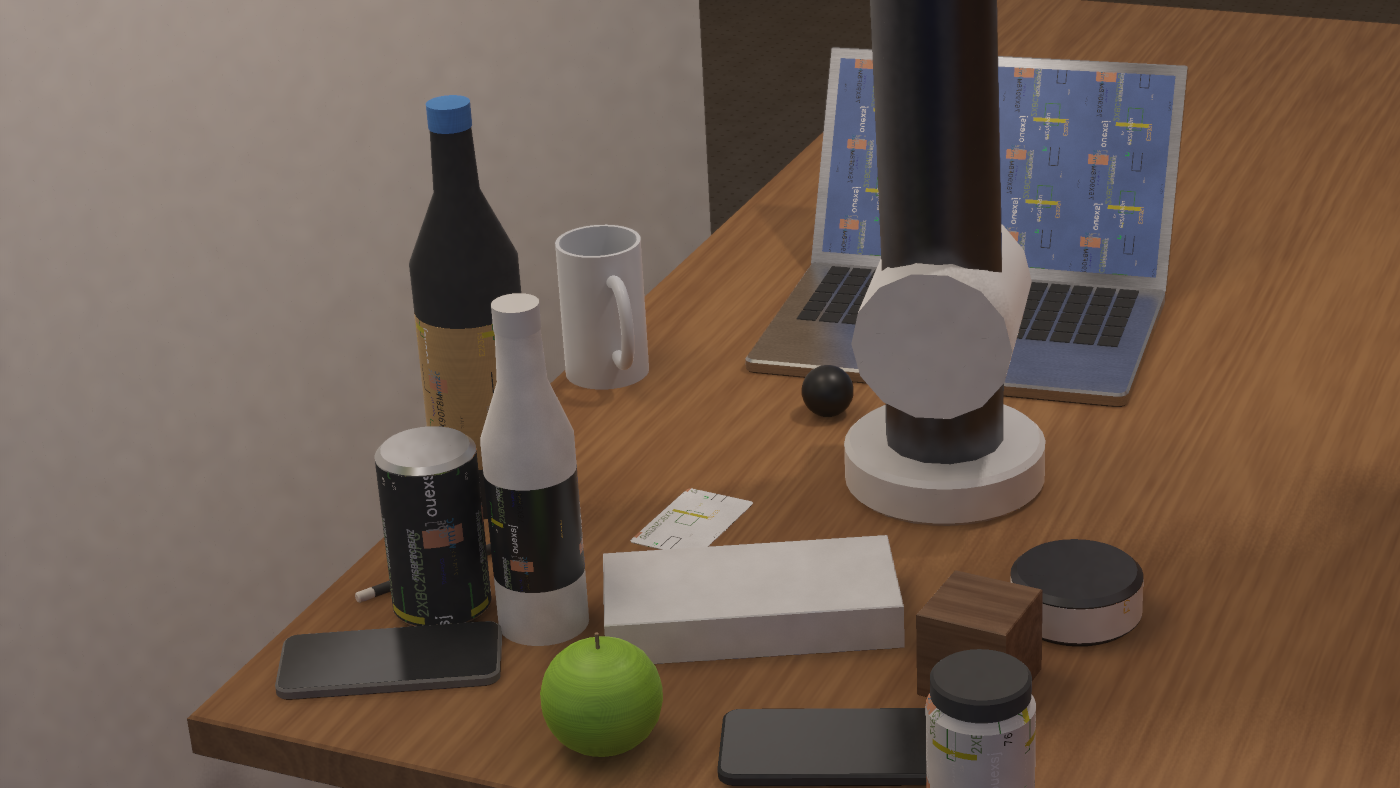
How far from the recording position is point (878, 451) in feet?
5.68

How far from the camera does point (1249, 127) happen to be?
7.817ft

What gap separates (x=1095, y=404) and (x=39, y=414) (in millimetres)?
826

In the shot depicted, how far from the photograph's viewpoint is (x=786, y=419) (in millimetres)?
1862

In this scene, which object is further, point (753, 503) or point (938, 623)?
point (753, 503)

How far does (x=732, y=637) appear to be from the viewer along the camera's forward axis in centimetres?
155.2

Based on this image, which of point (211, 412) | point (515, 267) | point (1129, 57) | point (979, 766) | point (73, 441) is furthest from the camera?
point (1129, 57)

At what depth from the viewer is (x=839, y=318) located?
1.99m

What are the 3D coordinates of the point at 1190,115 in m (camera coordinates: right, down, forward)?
(0.488, -0.277, 2.422)

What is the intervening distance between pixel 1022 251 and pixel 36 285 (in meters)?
0.77

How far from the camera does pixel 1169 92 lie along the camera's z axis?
6.618ft

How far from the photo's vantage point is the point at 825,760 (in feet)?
4.72

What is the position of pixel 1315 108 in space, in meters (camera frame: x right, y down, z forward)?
(0.612, -0.284, 2.422)

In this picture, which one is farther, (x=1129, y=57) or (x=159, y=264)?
(x=1129, y=57)

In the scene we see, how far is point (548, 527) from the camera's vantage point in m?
1.55

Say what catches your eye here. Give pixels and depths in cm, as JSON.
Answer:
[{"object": "bottle", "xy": [531, 488], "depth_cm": 153.5}, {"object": "box", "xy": [755, 599], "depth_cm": 156.3}]

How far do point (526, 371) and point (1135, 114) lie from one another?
72.7 cm

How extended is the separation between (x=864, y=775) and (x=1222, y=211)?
36.95 inches
